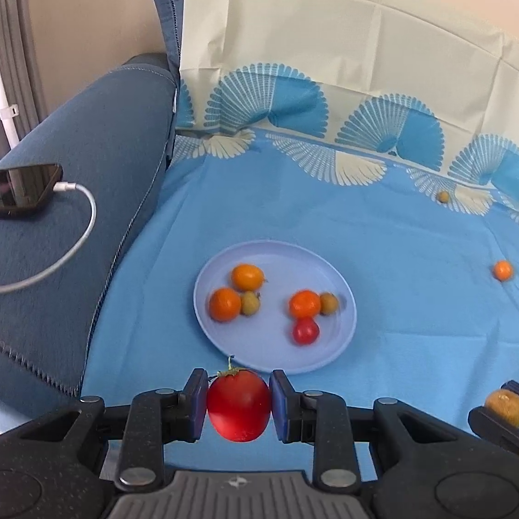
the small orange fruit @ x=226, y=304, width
1.4 inches
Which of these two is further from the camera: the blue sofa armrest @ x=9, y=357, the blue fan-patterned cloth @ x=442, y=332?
the blue fan-patterned cloth
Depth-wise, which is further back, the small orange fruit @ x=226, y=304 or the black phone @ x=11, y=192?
the small orange fruit
